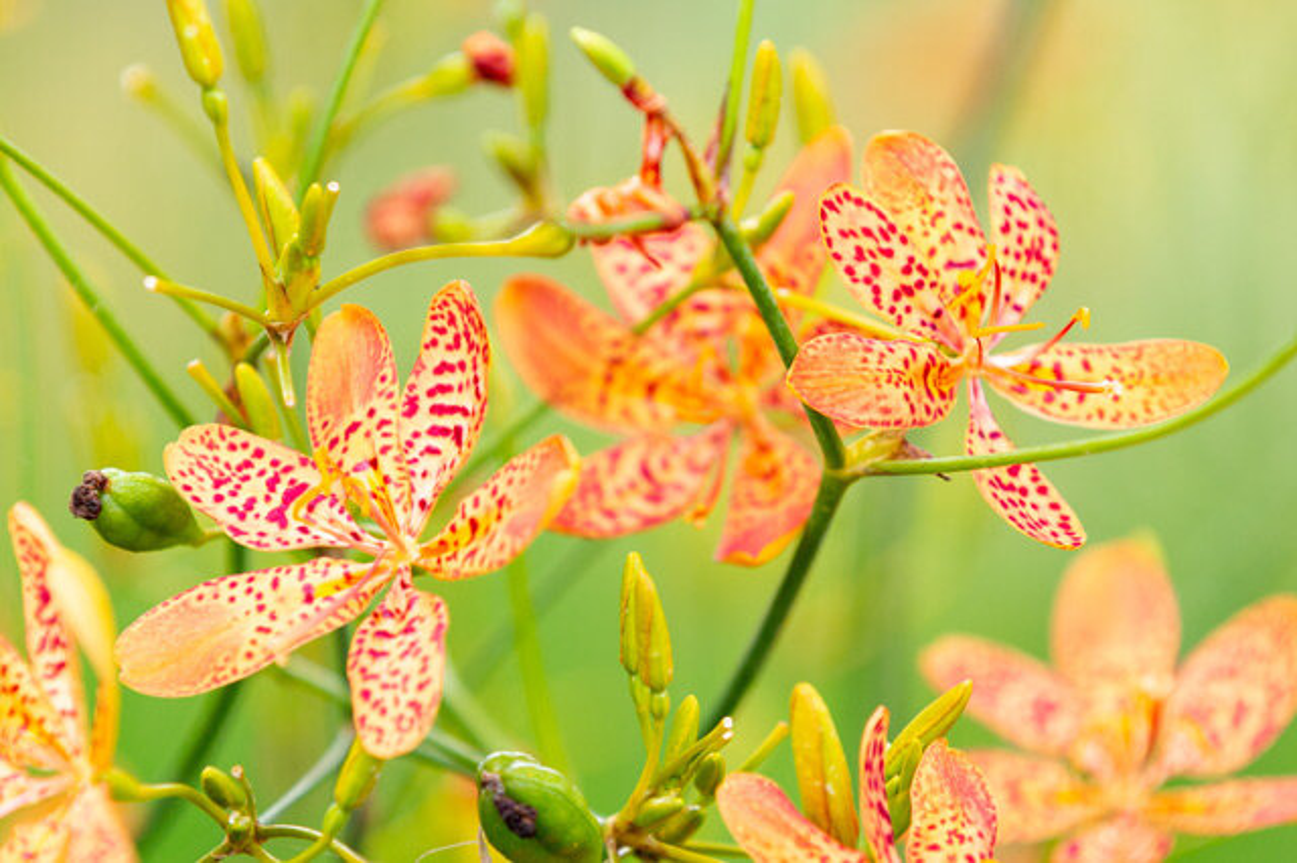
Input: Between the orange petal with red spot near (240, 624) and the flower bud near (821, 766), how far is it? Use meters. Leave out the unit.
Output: 0.062
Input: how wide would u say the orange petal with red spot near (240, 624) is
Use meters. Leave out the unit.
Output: 0.010
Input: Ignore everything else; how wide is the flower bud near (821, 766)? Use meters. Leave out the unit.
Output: 0.005
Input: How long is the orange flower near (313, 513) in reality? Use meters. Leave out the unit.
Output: 0.050
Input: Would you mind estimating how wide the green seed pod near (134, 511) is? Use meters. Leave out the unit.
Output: 0.008
